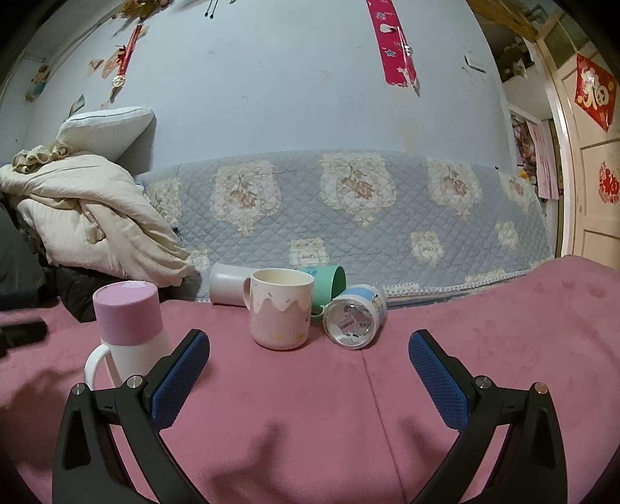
Prompt: What is the distance between the camera and pixel (133, 103)? No need to be exact. Don't use digits.
Response: sixty-two centimetres

Prompt: Give the pixel coordinates of the pink bed cover.
Response: (349, 427)

